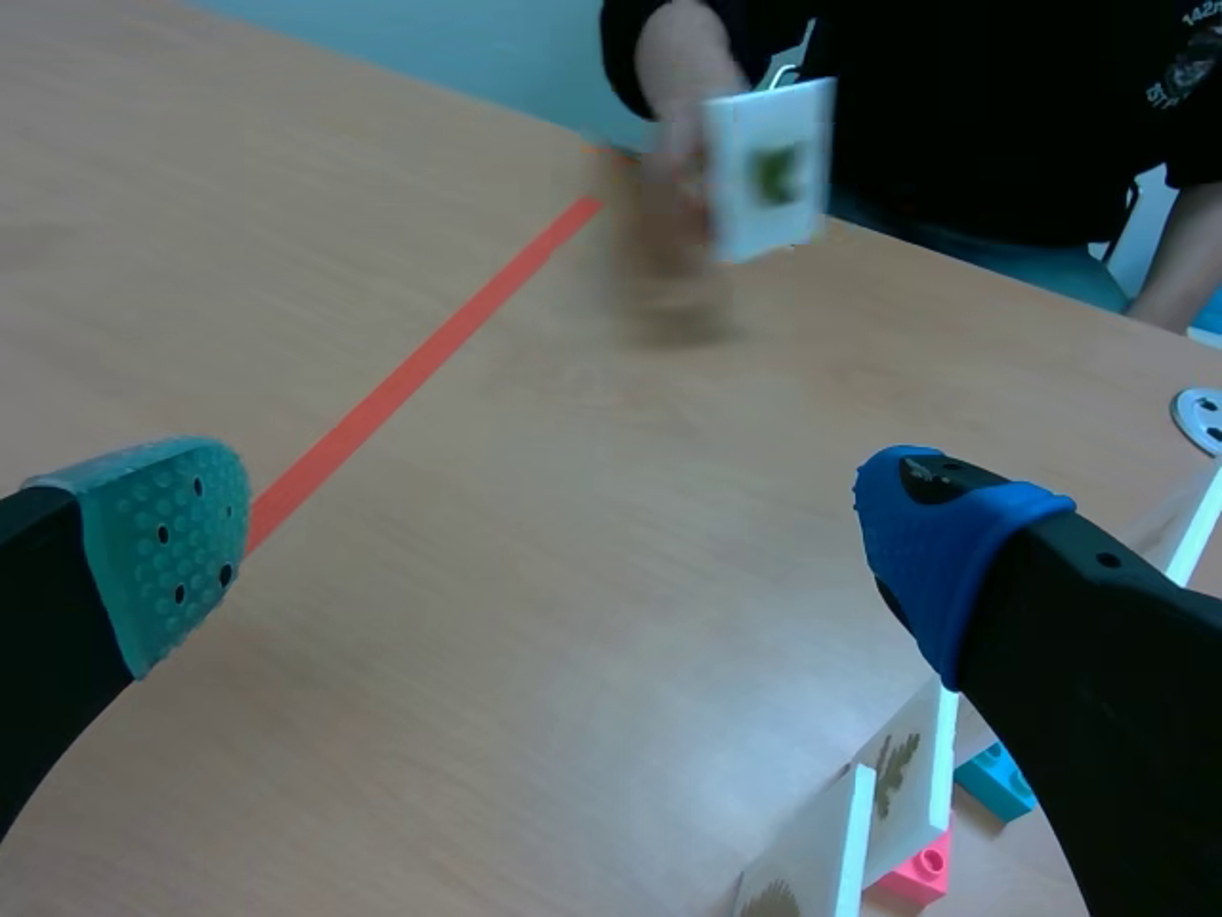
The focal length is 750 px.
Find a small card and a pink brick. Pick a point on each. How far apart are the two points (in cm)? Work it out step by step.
Small card: at (770, 138), depth ≈ 40.8 cm
Pink brick: at (919, 879), depth ≈ 27.1 cm
Offset across the image ≈ 33.1 cm
Depth offset = 40.8 - 27.1 = 13.7 cm
Distance = √(offset across the image² + depth offset²) = √(33.1² + 13.7²) = 35.8 cm
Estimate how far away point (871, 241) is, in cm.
58.1
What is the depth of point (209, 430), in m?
0.394
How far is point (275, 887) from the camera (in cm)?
26.5
